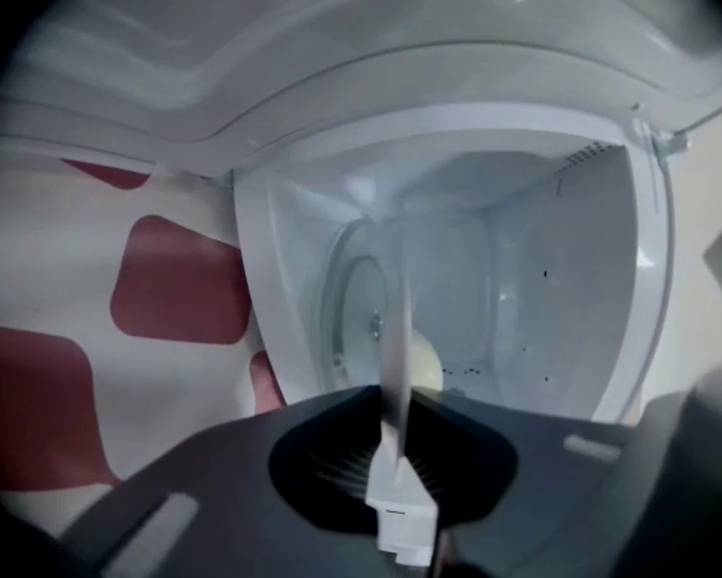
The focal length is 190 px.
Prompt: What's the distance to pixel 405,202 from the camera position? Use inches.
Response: about 10.4 inches

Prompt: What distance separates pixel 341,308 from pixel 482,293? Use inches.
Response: about 10.6 inches

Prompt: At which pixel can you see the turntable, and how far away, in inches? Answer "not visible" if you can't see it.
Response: 356,306, 7.7 inches

